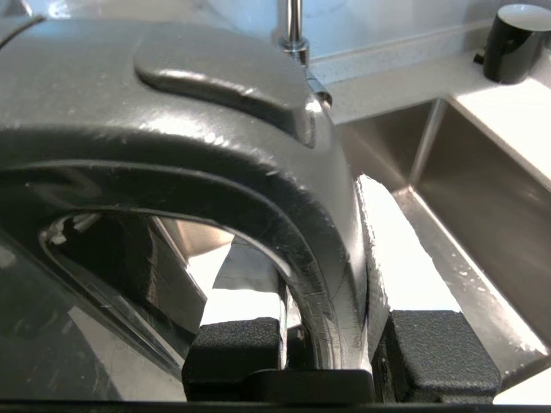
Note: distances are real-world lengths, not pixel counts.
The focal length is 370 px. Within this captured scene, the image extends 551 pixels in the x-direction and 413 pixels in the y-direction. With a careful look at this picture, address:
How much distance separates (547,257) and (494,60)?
12.66 inches

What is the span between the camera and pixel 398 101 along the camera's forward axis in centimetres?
60.4

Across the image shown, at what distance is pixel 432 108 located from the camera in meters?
0.622

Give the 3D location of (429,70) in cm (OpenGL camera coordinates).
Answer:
(26.4, 23.3, -63.1)

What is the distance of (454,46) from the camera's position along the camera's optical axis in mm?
637

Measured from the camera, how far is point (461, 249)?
66.5 cm

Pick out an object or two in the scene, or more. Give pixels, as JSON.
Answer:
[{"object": "glossy black electric kettle", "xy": [90, 189]}]

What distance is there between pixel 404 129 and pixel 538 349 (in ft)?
1.323

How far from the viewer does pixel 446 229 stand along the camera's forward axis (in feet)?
2.271

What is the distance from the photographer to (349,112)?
0.589m

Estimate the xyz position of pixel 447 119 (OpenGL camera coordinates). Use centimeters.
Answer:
(28.8, 14.6, -61.3)

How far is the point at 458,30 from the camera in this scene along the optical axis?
0.608m

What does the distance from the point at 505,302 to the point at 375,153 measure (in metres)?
0.330

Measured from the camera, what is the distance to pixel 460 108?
588mm
